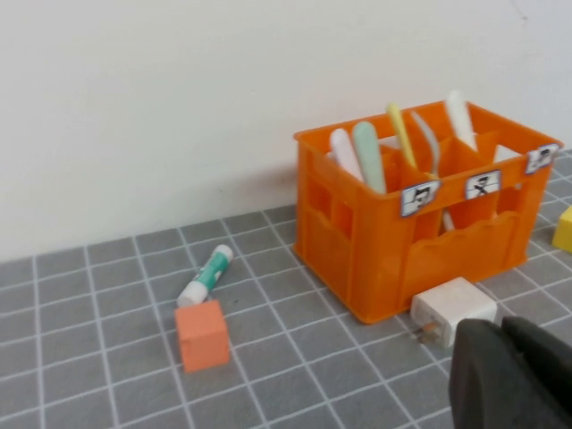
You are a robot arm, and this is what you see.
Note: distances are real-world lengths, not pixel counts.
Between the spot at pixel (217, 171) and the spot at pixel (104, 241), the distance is 15.3 cm.
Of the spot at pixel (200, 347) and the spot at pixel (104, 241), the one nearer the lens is the spot at pixel (200, 347).
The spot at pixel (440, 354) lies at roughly 46.4 cm from the camera.
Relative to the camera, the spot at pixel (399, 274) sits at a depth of 47.1 cm.
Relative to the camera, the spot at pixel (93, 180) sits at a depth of 58.1 cm.
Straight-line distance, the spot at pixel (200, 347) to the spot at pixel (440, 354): 20.3 cm.
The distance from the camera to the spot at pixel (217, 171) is 62.9 cm.
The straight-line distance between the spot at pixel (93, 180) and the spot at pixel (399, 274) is 33.6 cm.
